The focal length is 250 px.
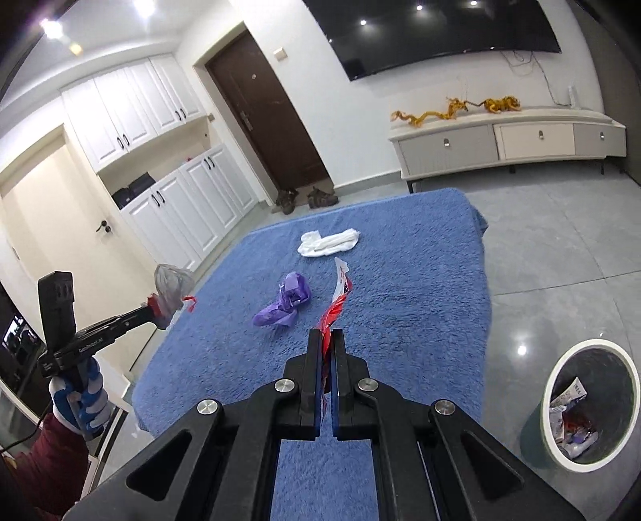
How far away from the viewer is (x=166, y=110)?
5.375ft

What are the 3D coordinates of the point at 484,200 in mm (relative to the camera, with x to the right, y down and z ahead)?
(855, -392, 1091)

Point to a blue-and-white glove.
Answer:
(82, 397)

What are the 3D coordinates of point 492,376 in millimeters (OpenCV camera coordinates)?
(459, 282, 523)

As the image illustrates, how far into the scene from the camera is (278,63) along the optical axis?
128.1 centimetres

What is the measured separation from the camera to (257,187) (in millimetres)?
2667

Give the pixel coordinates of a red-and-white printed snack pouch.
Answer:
[337,305]

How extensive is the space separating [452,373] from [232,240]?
8.160ft

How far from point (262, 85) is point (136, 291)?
7.580ft

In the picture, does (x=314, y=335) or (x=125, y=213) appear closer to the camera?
(x=314, y=335)

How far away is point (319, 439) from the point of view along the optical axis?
7.81 inches

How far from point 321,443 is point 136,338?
2.118 metres

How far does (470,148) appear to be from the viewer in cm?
109.8

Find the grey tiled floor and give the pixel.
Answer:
(561, 257)

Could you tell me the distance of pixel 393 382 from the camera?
0.701 ft

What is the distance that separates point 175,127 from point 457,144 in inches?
94.64

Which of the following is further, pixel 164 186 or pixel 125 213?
pixel 164 186

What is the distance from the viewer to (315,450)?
19.0 cm

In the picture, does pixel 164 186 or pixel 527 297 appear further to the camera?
pixel 164 186

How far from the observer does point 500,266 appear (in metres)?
0.768
